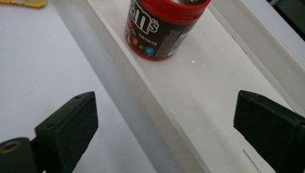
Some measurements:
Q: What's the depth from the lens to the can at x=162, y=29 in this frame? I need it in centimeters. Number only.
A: 13.4
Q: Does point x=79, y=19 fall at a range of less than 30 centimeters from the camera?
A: Yes
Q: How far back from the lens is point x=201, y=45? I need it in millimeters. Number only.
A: 213
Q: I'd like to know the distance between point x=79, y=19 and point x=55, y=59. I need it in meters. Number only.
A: 0.057
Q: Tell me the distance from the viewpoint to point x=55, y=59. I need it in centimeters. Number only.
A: 14.7
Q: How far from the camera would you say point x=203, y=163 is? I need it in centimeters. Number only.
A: 11.5
